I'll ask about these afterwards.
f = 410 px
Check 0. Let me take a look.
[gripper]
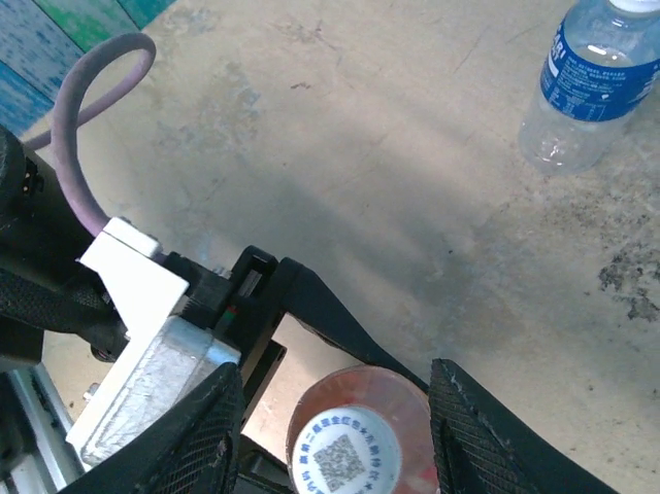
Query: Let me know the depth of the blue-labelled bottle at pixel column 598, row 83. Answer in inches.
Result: 9.1
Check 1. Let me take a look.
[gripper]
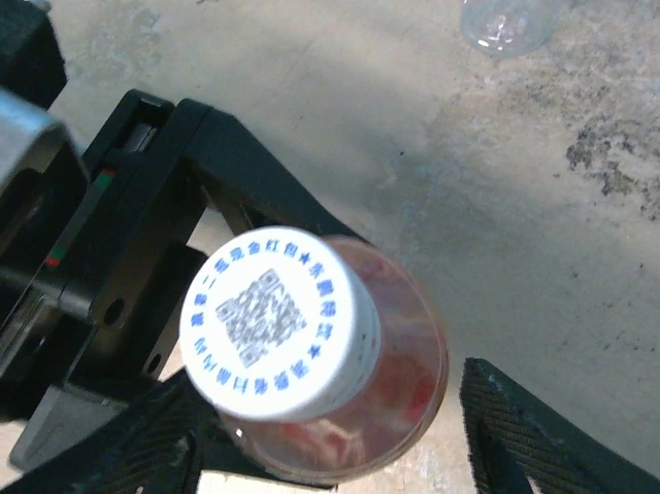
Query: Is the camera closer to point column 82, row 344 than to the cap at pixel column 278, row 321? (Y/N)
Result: N
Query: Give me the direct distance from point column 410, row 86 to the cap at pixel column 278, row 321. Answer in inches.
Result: 10.8
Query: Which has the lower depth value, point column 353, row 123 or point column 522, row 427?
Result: point column 522, row 427
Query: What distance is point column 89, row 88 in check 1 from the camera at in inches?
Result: 13.6
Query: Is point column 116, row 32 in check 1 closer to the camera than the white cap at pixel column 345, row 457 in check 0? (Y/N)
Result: N
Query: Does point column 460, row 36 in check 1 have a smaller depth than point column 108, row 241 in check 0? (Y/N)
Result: N
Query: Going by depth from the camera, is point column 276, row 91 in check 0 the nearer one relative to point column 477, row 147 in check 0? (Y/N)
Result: N
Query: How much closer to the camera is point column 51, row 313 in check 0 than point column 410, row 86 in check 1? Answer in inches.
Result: 5.6
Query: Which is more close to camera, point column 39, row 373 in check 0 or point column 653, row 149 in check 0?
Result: point column 653, row 149 in check 0
